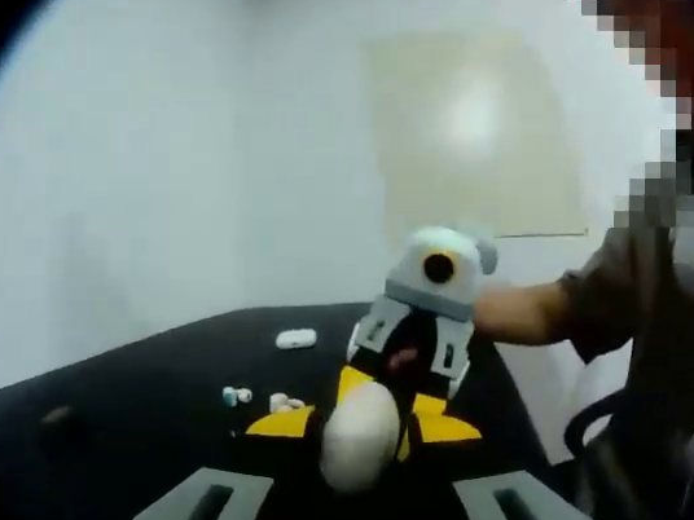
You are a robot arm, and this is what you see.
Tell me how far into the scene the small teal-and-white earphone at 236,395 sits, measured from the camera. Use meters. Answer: The camera is 0.210 meters from the small teal-and-white earphone at 236,395.
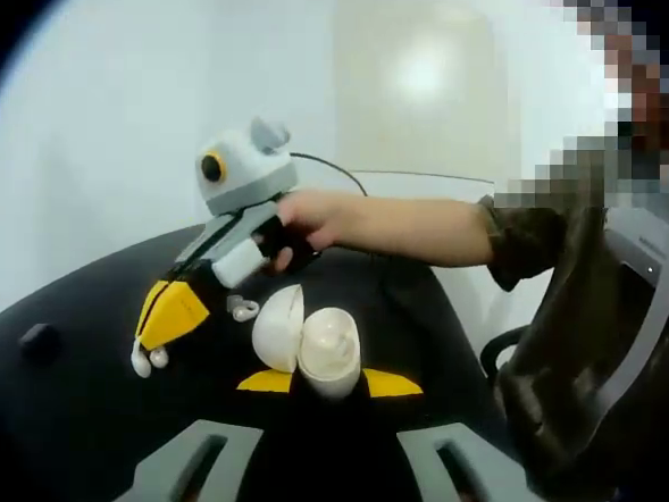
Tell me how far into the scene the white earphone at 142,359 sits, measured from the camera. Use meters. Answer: The camera is 0.100 meters from the white earphone at 142,359.
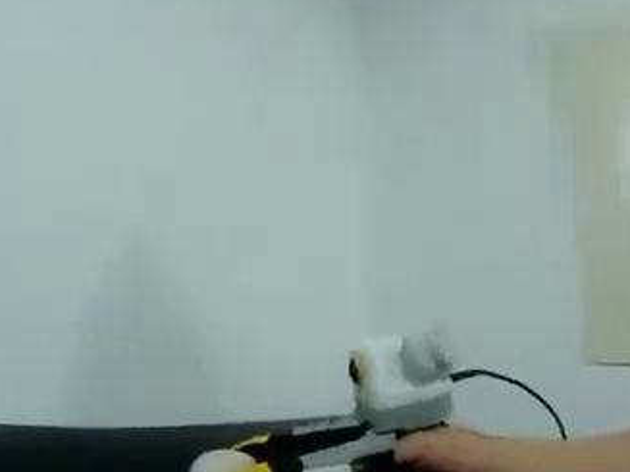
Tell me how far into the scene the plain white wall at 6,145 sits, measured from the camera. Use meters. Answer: The camera is 0.443 meters from the plain white wall at 6,145.
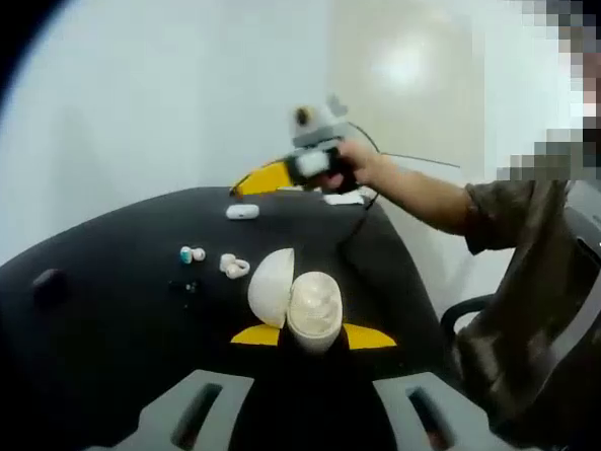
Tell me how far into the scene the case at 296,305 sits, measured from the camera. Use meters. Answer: The camera is 0.097 meters from the case at 296,305.
